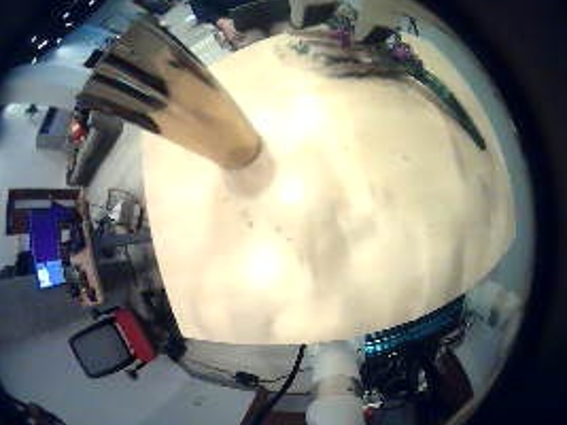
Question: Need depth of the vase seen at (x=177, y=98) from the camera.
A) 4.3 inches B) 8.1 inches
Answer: A

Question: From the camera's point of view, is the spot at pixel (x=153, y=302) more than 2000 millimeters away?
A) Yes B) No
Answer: B

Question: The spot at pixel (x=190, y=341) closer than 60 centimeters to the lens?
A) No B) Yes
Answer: A

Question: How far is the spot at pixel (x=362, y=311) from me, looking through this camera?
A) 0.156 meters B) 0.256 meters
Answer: B

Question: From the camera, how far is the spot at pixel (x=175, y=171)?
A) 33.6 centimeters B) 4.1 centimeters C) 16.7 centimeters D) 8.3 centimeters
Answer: A

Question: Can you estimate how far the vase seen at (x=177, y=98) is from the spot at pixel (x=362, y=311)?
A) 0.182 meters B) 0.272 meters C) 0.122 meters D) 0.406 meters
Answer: D

